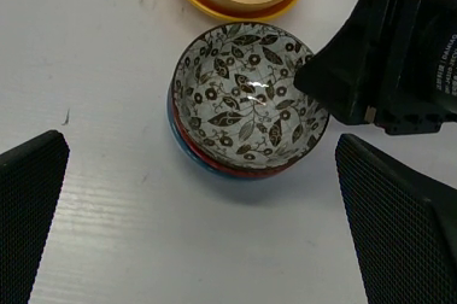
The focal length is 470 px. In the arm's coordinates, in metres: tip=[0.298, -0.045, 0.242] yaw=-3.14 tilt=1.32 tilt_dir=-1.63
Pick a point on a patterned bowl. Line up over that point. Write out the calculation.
Patterned bowl: pixel (241, 110)
Going straight down, the gripper lands at: (140, 235)
Error right in the picture ≈ 0.072 m
Error up in the picture ≈ 0.098 m
Picture right, in the arm's axes = (cos(yaw), sin(yaw)) = (cos(-3.14), sin(-3.14)) = (-1.000, -0.002)
Picture up, in the arm's axes = (-sin(yaw), cos(yaw)) = (0.002, -1.000)
Move = error right * picture right + error up * picture up = 0.072 * (-1.000, -0.002) + 0.098 * (0.002, -1.000) = (-0.072, -0.098) m
Goal = tip + move = (0.298, -0.045) + (-0.072, -0.098) = (0.226, -0.143) m
Distance to move = sqrt((-0.072)^2 + (-0.098)^2) = 0.122 m
Lined up already (within 0.02 m)? 0.122 >= 0.02, so no
